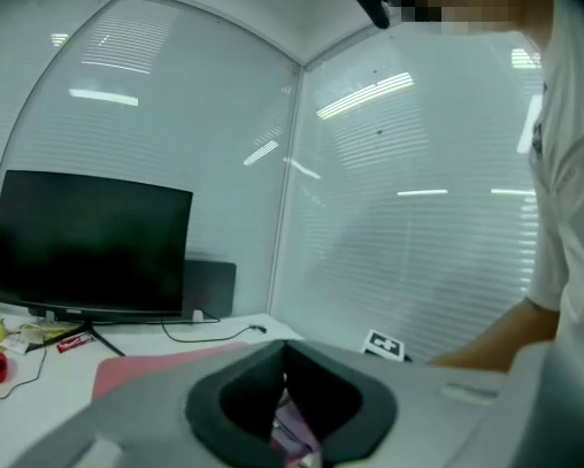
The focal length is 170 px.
Prompt: Which is nearer to us in this shot, the point at 224,234 or the point at 261,189?
Response: Should be the point at 224,234.

Prompt: depth of the point at 400,301
I need it in centimeters.
Response: 46.7 centimeters, roughly.

Prompt: So how far is the point at 253,319 from the point at 279,282? I need it in centimeters.
Response: Approximately 22.8 centimeters.

Prompt: How far into the scene is the point at 254,311, counting from the camera? I need it in centimeters.
Response: It's about 81.7 centimeters away.

Prompt: Work out how far the point at 253,319 is from the camera's viewpoint. I need it in centimeters.
Response: It's 75.4 centimeters away.

